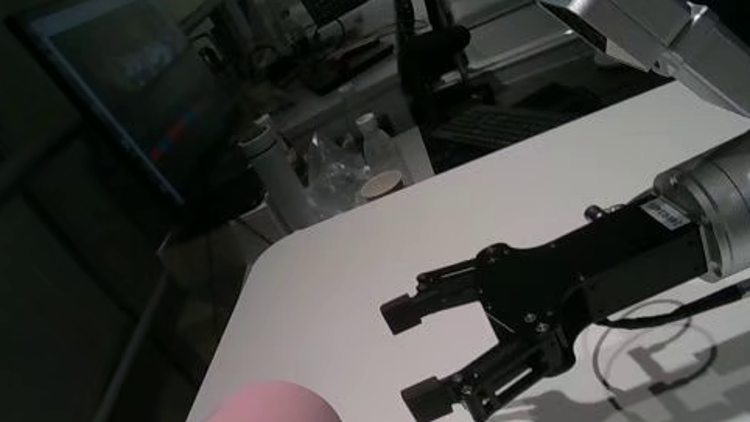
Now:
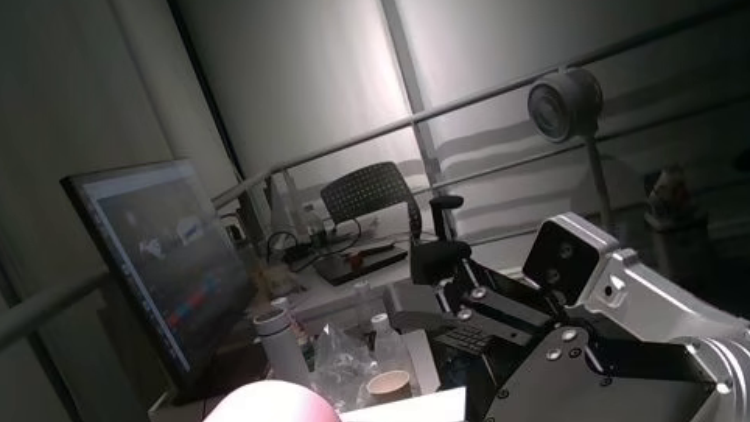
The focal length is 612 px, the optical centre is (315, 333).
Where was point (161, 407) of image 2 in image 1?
[167, 246]
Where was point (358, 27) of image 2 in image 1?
out of view
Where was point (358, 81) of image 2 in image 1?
out of view
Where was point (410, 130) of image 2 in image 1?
out of view
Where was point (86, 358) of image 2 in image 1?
[86, 211]
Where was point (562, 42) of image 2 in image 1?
out of view
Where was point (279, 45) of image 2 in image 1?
out of view
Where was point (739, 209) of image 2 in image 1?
out of view
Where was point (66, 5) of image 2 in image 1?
out of view
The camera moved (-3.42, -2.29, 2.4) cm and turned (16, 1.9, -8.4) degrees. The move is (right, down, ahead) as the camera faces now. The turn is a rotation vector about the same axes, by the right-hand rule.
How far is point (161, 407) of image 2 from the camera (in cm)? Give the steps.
Same point in image 1: (167, 246)
Lens distortion: small
With the camera's turn undone = (167, 246) rotated by (-16, -1.9, 8.4) degrees = (148, 395)
Disparity in x = 148 - 161 = -13 px
Pixels from centre = 148 - 315 = -167 px
Depth = (focal length × move right - pixels from centre × move ahead) / disparity = (612 × (-3.42) - (-167) × 2.4) / (-13) = (-2093.04 - (-400.8)) / (-13) = -1692.24 / (-13) = 130.2 cm
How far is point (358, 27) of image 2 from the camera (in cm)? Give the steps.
Same point in image 1: out of view, so can't triangulate
Estimated depth ≈ 295.4 cm
